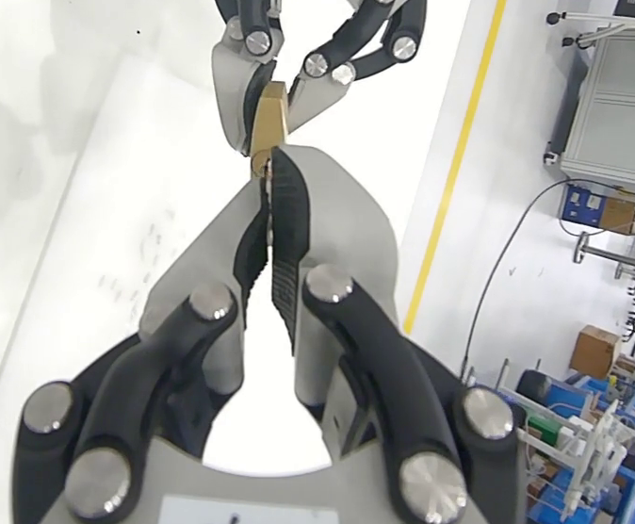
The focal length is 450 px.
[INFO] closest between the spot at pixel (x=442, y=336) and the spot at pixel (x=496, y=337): the spot at pixel (x=442, y=336)
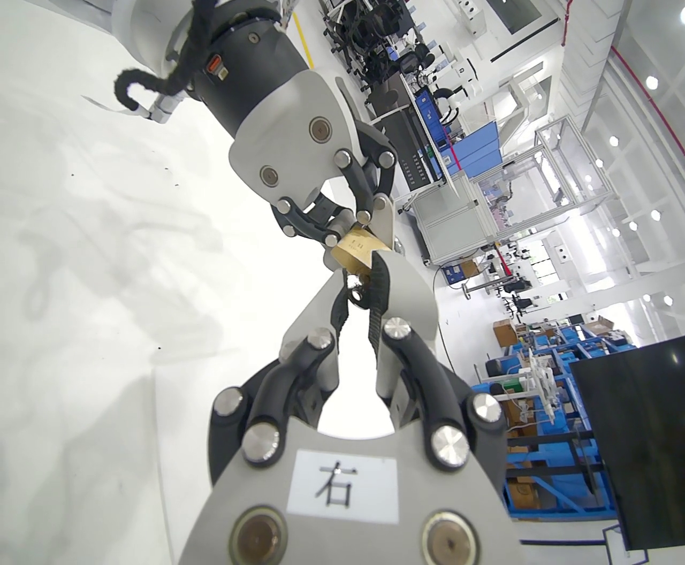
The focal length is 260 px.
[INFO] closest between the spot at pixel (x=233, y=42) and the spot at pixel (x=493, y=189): the spot at pixel (x=233, y=42)
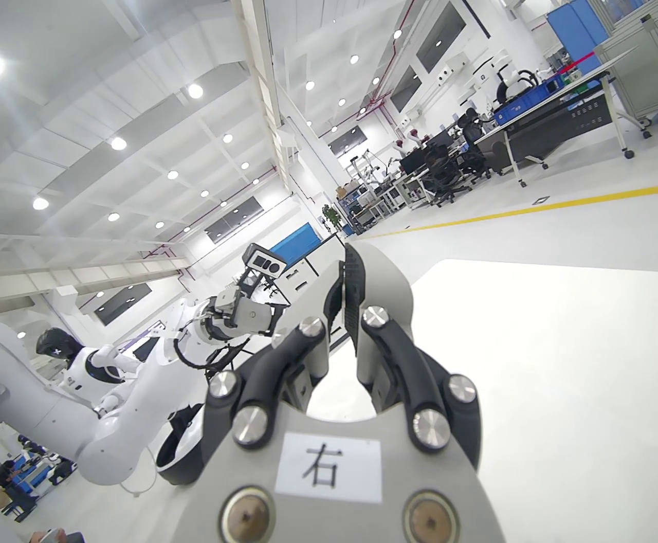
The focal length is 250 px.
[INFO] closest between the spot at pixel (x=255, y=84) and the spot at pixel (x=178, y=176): the spot at pixel (x=255, y=84)
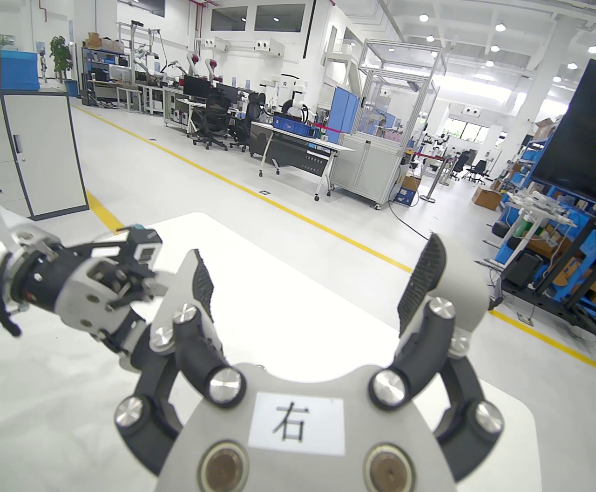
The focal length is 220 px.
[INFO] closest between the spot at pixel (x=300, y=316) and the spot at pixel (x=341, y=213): the spot at pixel (x=300, y=316)
